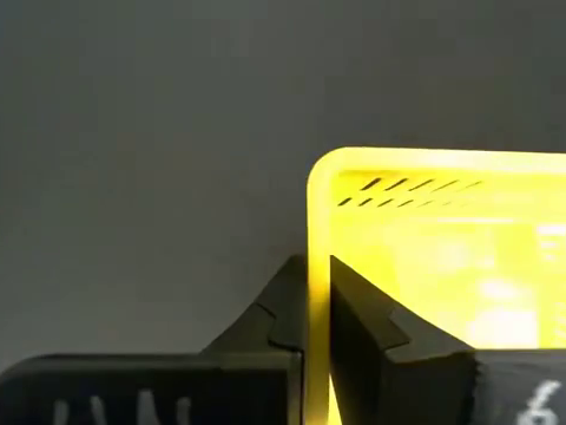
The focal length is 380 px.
What distance separates the point at 93,319 from the camera, in inches?
Somewhere near 7.4 inches.
The point at 209,66 or the point at 537,266, which one's closer?
The point at 537,266 sits closer.
Please tell me the depth of the point at 551,255 as seen from the camera. (in inches)
The camera is 6.3 inches from the point at 551,255.
How far is the point at 509,327 from me, looking through this camera, in inches?
I'd estimate 6.2 inches.
